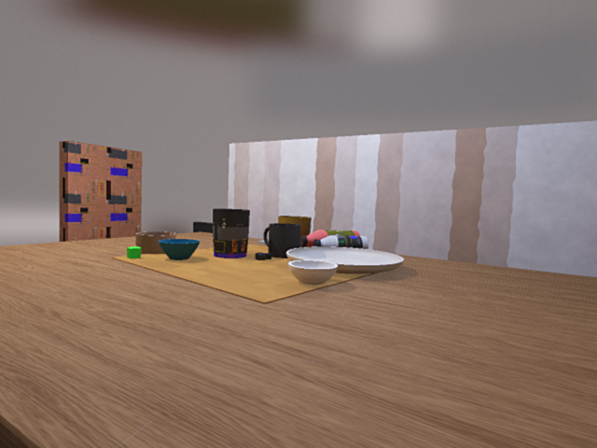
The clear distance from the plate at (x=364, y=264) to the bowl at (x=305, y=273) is 2.0 cm.
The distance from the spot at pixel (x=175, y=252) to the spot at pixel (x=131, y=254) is 9.8 cm.
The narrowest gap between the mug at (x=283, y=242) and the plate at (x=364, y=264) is 0.9 cm.
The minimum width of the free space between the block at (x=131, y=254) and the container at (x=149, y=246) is 4.1 cm.
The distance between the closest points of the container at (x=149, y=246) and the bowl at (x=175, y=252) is 3.6 cm.
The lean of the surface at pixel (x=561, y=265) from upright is 0 degrees.
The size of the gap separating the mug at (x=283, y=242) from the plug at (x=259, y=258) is 2.5 cm.
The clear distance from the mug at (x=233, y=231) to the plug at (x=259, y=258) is 3.1 cm.
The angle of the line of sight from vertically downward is 86 degrees.
